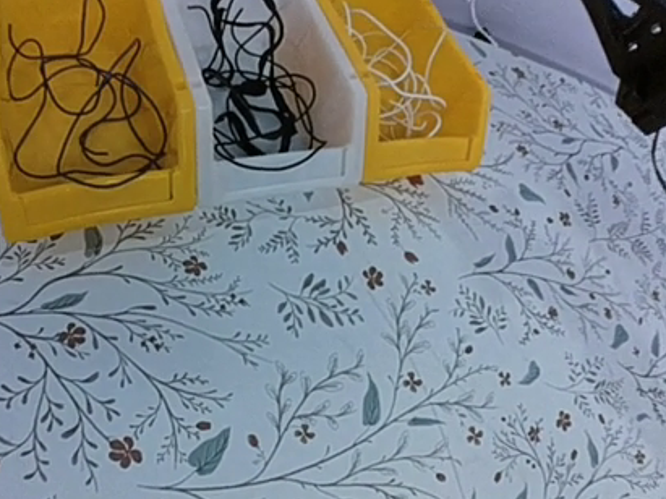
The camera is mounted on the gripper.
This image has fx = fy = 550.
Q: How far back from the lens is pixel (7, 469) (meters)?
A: 0.251 m.
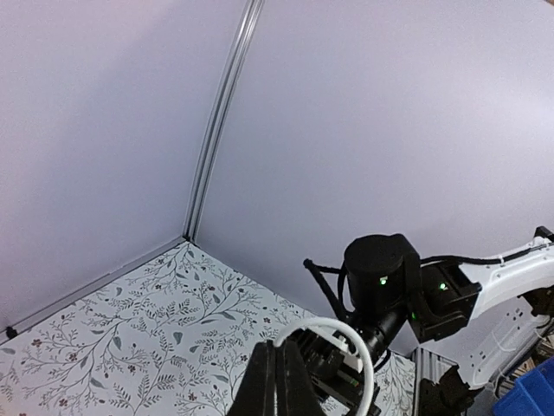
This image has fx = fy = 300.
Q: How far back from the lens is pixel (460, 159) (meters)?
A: 0.542 m.
